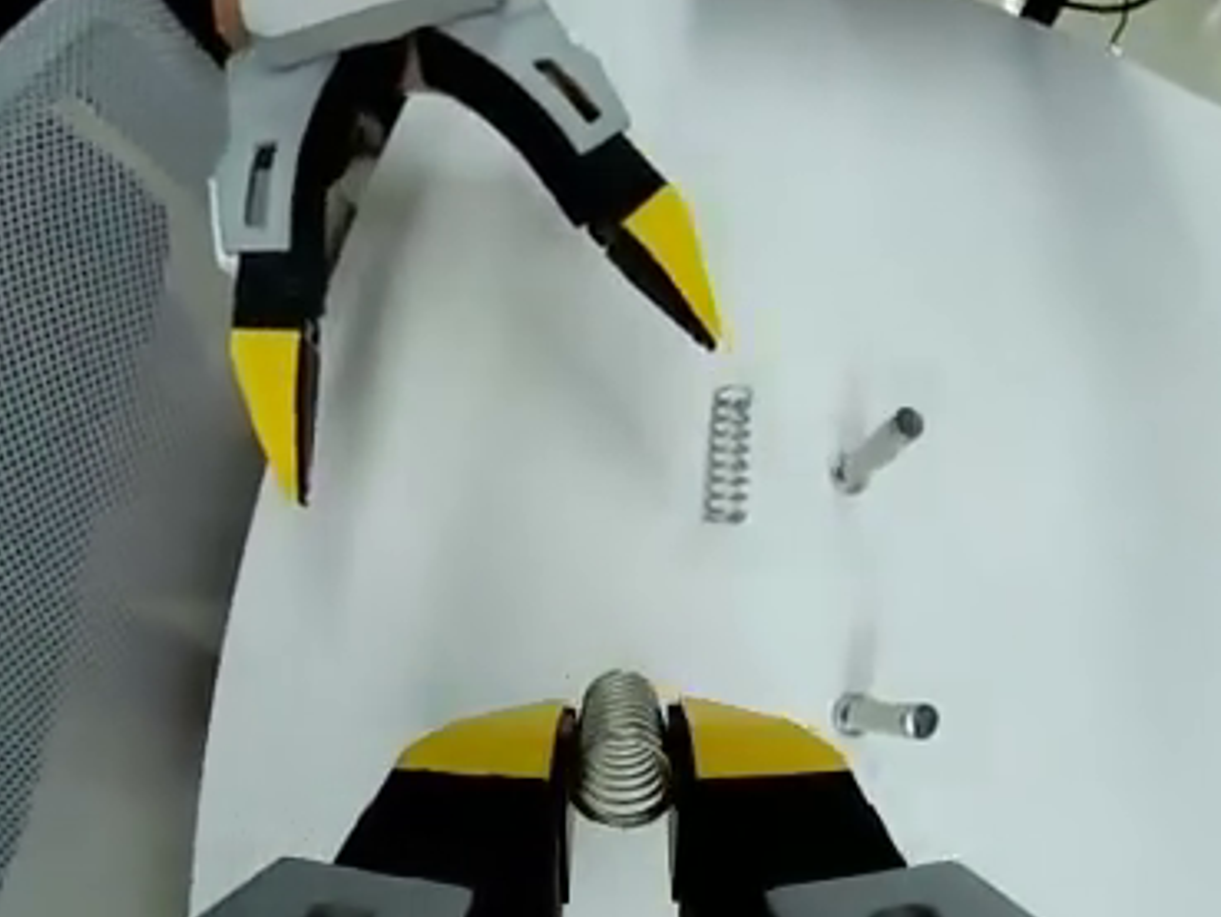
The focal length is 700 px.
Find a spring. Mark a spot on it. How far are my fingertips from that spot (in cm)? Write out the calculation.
Where the fingertips would meet: pixel (617, 723), depth ≈ 12.5 cm
Spring: pixel (726, 478), depth ≈ 26.3 cm
Ahead = object depth − fingertip depth = 26.3 − 12.5 = 13.8 cm
Right of the fingertips ≈ 4.5 cm
Down from the fingertips ≈ -3.3 cm
Distance = √(ahead² + right² + down²) = √(13.8² + 4.5² + (-3.3)²) = 14.9 cm
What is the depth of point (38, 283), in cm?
19.1
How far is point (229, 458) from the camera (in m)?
0.291
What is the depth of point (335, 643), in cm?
23.5
